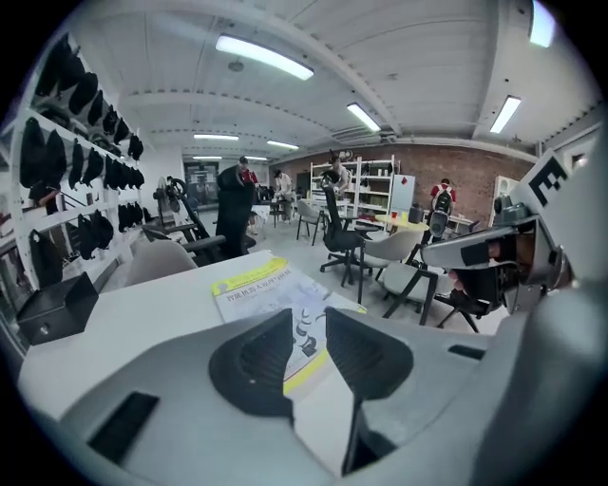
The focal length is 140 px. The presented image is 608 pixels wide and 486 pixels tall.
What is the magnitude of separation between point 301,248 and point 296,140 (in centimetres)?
418.7

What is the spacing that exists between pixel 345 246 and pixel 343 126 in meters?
3.785

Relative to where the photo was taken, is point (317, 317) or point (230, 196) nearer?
point (317, 317)

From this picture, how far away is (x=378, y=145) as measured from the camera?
3.451 meters

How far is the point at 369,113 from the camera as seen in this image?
2.361 metres

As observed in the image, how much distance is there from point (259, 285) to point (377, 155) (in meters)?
4.673

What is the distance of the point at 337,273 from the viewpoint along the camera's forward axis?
5.471 ft

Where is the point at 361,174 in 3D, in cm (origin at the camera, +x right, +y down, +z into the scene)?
(156.6, -186.8, 369.4)

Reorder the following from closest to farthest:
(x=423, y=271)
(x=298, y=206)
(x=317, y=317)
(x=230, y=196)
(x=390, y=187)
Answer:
1. (x=317, y=317)
2. (x=423, y=271)
3. (x=230, y=196)
4. (x=298, y=206)
5. (x=390, y=187)

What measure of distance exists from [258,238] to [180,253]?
7.361ft

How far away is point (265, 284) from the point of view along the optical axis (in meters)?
0.294

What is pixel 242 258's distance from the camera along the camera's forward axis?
41.8 cm

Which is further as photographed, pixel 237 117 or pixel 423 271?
pixel 237 117

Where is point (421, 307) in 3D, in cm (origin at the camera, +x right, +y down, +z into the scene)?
(102.9, 60.0, 100.6)

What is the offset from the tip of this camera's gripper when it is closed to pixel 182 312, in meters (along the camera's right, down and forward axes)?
(-0.233, 0.080, 0.087)

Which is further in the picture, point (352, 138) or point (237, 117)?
point (352, 138)

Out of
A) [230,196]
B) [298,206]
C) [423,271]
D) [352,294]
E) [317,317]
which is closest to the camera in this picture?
[317,317]

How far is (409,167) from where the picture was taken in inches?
122.41

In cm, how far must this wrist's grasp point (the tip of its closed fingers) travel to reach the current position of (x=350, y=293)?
138.4

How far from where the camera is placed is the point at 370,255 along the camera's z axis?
1019mm

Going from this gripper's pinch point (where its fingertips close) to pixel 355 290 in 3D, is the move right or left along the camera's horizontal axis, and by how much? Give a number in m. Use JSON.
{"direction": "right", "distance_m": 0.501}

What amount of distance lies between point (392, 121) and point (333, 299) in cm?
405.7

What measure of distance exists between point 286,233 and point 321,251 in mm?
1062

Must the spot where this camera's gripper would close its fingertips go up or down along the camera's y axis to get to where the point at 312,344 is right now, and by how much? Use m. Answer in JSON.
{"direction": "down", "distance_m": 0.093}

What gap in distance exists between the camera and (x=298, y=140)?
4.367 m

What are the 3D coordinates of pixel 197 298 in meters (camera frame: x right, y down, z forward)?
(-0.220, 0.119, 0.237)

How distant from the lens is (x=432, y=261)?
5.24 inches
